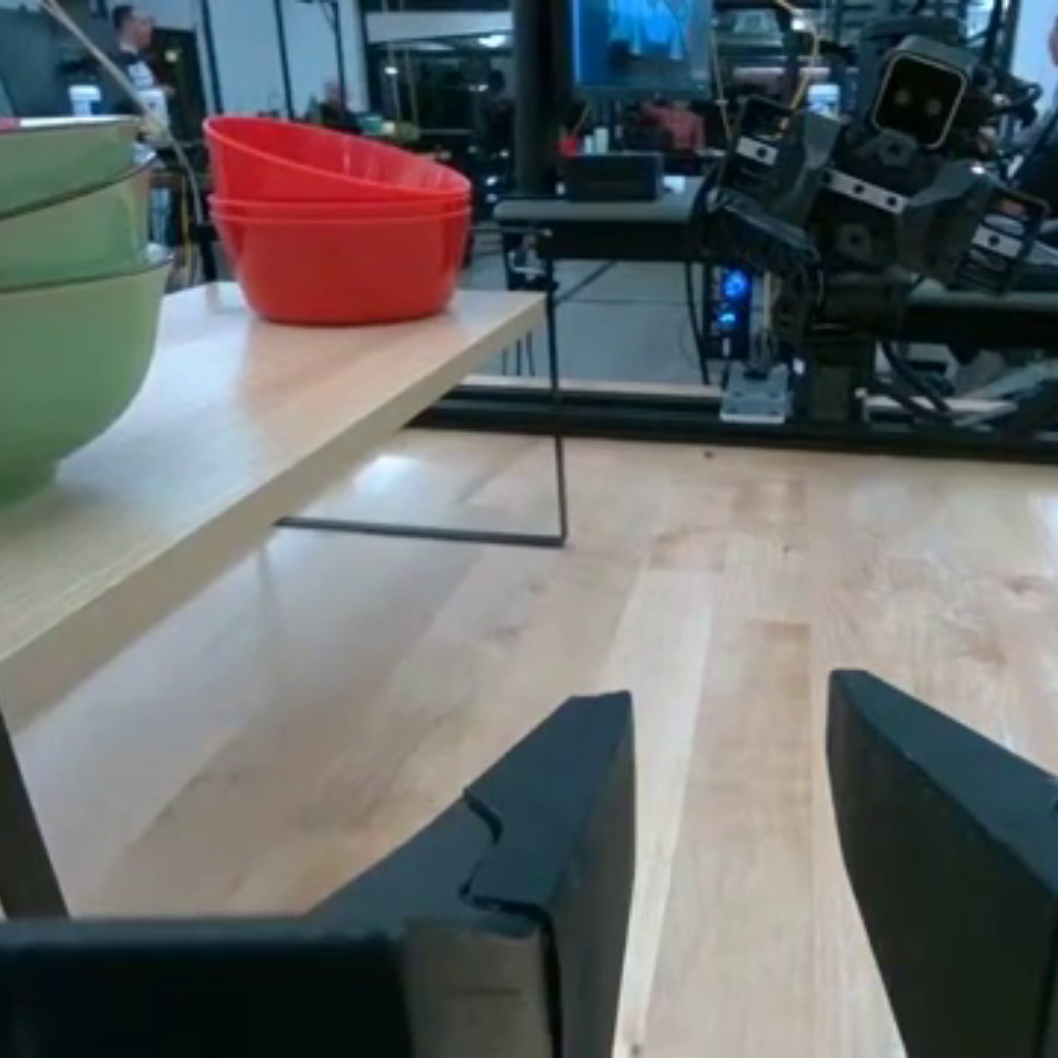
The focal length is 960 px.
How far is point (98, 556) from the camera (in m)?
0.205
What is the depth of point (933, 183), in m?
0.538
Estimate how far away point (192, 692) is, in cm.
42.1
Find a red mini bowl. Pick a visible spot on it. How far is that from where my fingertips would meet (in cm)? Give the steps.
Where the fingertips would meet: pixel (719, 705), depth ≈ 11.0 cm
Red mini bowl: pixel (345, 274), depth ≈ 40.6 cm
Ahead = object depth - fingertip depth = 40.6 - 11.0 = 29.6 cm
Right of the fingertips ≈ -13.2 cm
Down from the fingertips ≈ -13.2 cm
Straight-line distance = sqrt(ahead^2 + right^2 + down^2) = sqrt(29.6^2 + (-13.2)^2 + (-13.2)^2) = 35.0 cm
